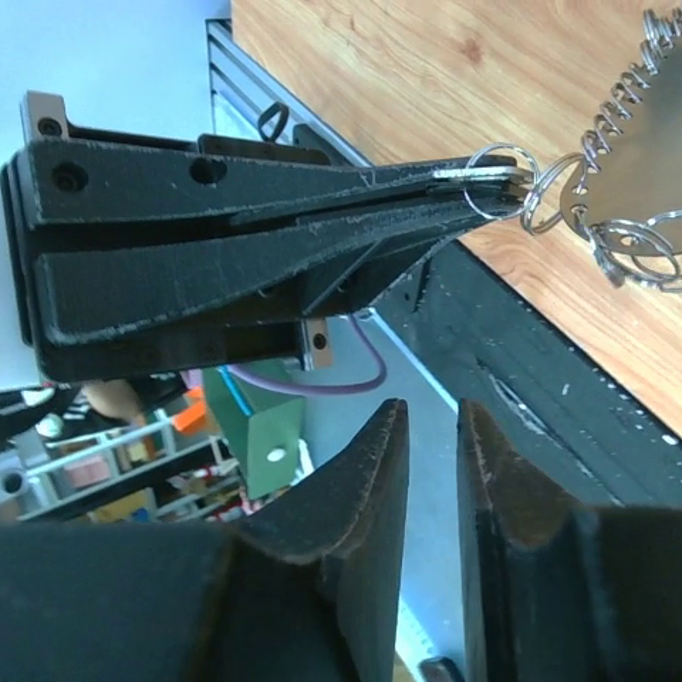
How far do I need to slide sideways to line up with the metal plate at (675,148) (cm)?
right: 10.8 centimeters

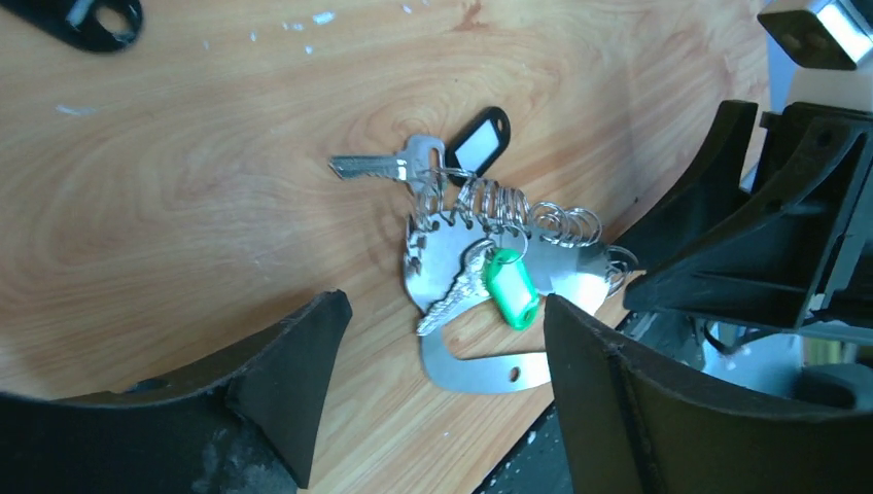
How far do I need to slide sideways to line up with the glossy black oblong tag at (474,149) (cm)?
right: 1.4 centimeters

